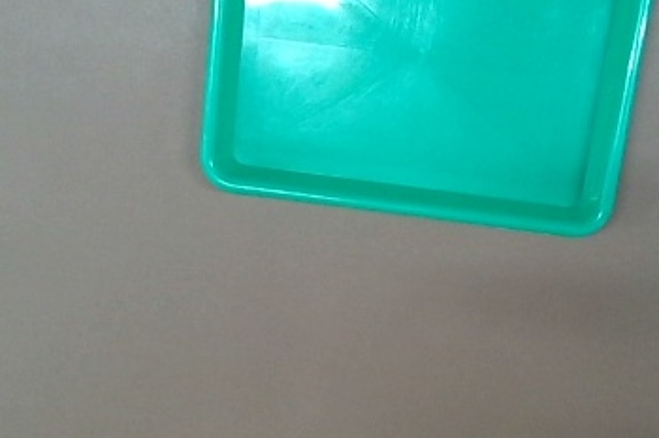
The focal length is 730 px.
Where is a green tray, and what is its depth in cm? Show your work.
Pixel: (426, 49)
Edge pixels: (211, 22), (634, 78)
Span in the image = √((634 - 211)² + (78 - 22)²) = 427 px
Physical span ≈ 33.5 cm
Depth = focal length × physical span / span in the image = 730 × 33.5 / 427 = 57.3 cm
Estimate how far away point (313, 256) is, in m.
0.630
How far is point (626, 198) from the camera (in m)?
0.619
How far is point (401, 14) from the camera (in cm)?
58.6
